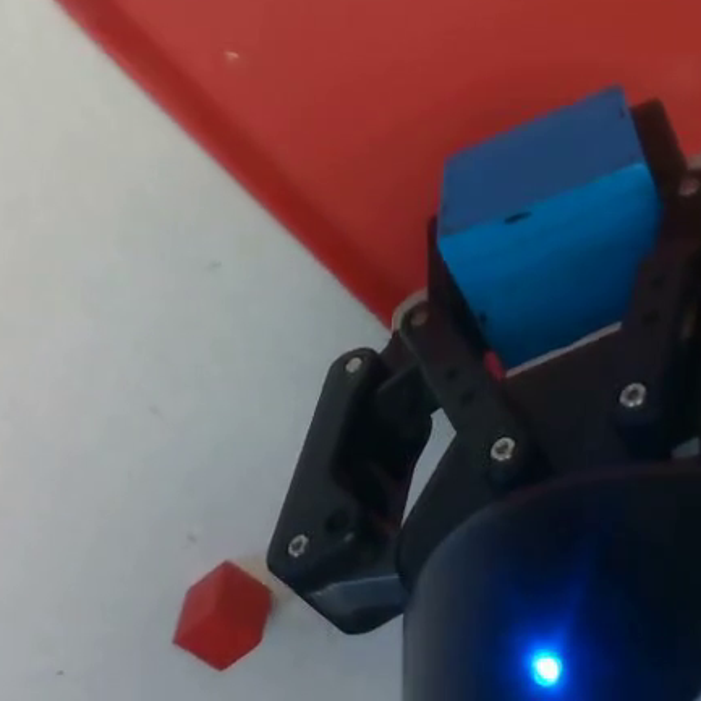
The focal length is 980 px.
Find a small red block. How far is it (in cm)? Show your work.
Location: (222, 614)
Edges: (188, 592), (260, 640)
Size in the image = sqrt((260 - 188)^2 + (640 - 592)^2) = 87 px
Actual size: about 4.0 cm
Distance from the camera = focal length * actual size / size in the image = 980 * 4.0 / 87 = 45.1 cm
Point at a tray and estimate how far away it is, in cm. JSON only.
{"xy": [321, 70], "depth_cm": 32.9}
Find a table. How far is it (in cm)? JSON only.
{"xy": [78, 378], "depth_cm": 39.8}
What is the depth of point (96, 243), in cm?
36.7
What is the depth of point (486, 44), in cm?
32.4
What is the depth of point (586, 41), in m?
0.32
